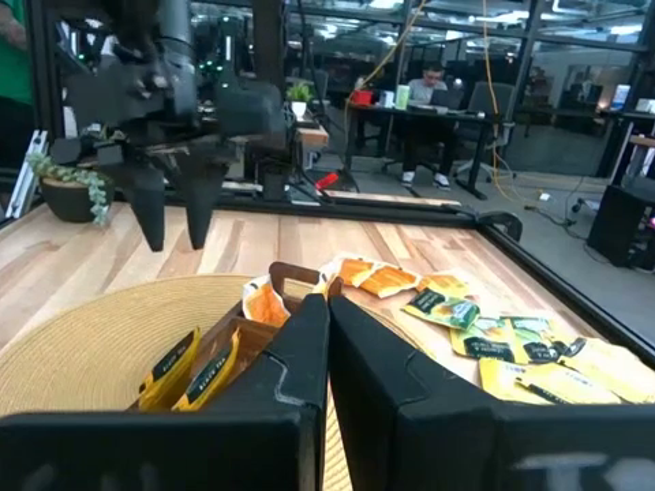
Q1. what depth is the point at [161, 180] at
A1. roughly 359 millimetres

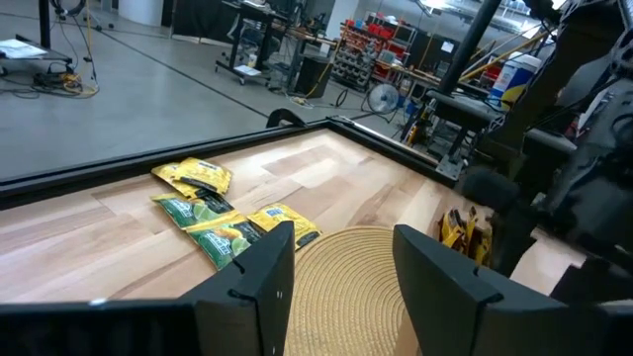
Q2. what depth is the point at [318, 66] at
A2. roughly 3385 millimetres

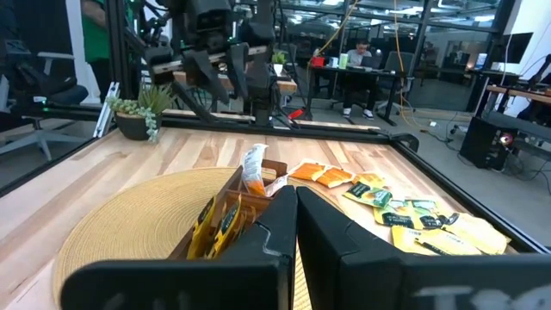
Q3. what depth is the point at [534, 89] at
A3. roughly 3022 millimetres

